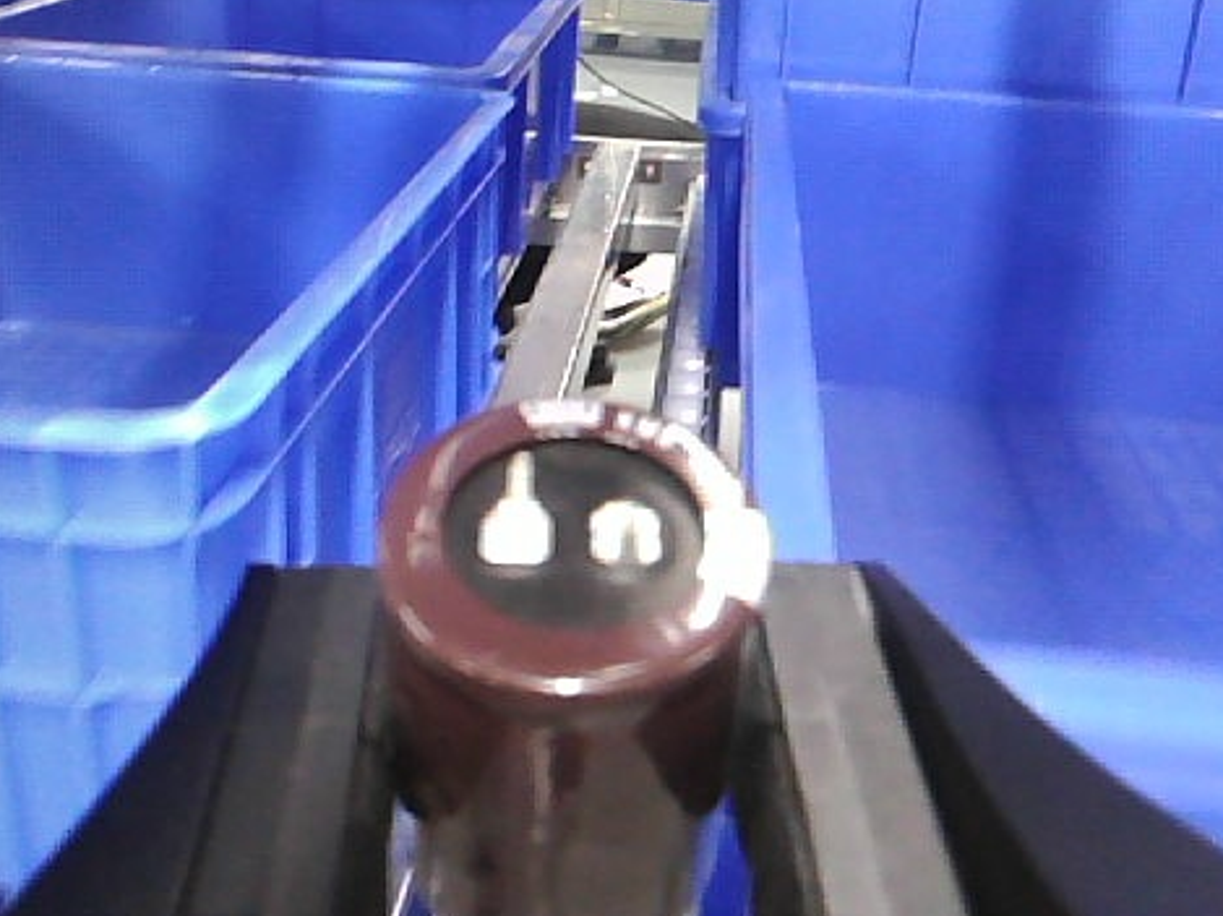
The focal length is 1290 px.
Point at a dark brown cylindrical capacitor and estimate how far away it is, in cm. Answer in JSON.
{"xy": [577, 559], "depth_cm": 9.8}
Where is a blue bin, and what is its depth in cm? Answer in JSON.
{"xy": [97, 337], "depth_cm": 72.7}
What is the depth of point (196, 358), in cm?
71.0
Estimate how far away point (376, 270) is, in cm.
41.9
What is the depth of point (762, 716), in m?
0.095
